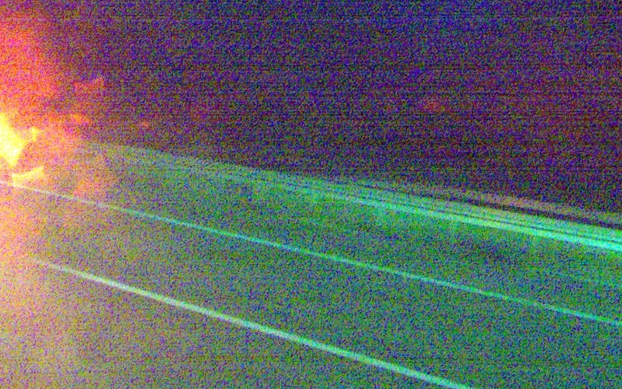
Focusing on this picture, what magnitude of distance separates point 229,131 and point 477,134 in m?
8.27

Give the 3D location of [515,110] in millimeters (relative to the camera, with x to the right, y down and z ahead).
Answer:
(6716, -2698, 25063)

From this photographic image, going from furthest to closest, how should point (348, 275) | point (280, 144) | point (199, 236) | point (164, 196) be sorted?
point (280, 144)
point (164, 196)
point (199, 236)
point (348, 275)

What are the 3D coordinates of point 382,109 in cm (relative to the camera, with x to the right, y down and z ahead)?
(258, -302, 2754)

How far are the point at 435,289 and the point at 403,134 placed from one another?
17.9 m

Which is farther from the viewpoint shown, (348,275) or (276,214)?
(276,214)

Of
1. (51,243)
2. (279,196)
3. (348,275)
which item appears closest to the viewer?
(51,243)

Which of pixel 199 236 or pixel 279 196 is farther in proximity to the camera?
pixel 279 196

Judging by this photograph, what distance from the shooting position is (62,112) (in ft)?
81.2

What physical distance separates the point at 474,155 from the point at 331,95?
18.6m

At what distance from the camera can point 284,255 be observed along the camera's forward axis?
9784 mm

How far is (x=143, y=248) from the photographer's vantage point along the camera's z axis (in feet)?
28.2

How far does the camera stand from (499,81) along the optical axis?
2502 cm

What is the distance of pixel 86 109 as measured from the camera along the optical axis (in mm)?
26607

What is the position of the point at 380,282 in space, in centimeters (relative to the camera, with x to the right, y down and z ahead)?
(78, 97, 886)

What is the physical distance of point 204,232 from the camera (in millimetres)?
10585

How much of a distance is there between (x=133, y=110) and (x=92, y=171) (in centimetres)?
1214

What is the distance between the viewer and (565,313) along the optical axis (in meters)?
8.53

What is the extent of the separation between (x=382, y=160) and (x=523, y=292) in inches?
411

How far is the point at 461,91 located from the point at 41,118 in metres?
14.4

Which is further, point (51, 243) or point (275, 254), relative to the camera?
point (275, 254)

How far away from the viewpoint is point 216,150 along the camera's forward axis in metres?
19.5

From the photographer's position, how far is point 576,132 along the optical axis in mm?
23425
